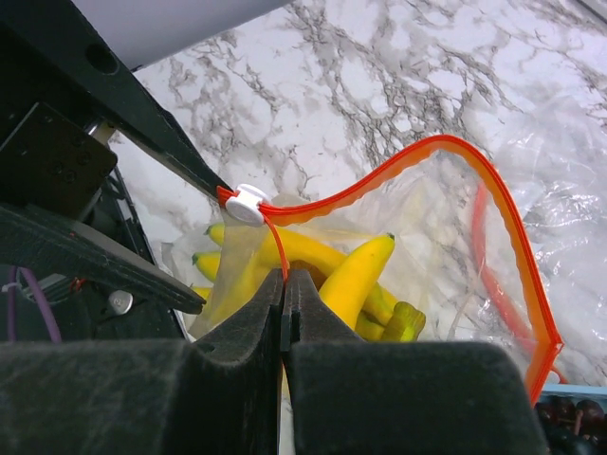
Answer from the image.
Looking at the point at column 561, row 391 and the point at column 530, row 33, what sits nearer the lens is the point at column 561, row 391.
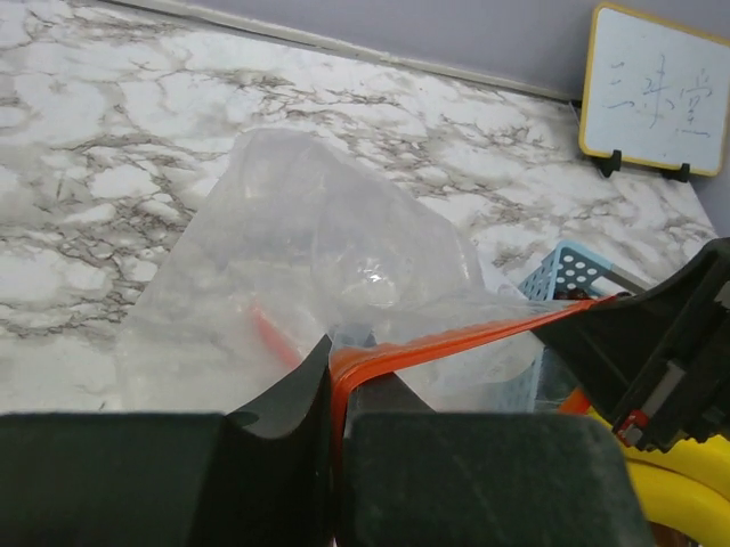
Looking at the point at column 102, row 212 and the point at column 681, row 256, what sits nearer the lens is the point at column 102, row 212.
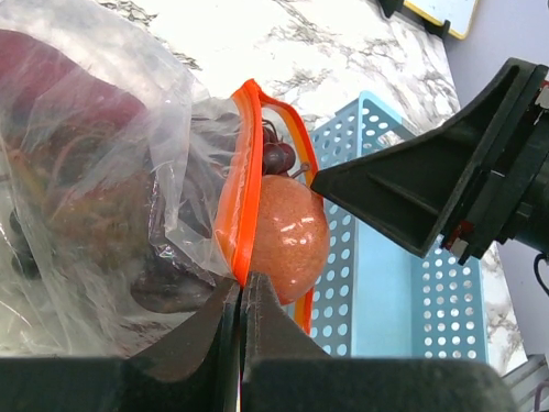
Looking at the point at column 350, row 256 and the point at column 531, row 186, what sits nearer the lens is the point at column 531, row 186.
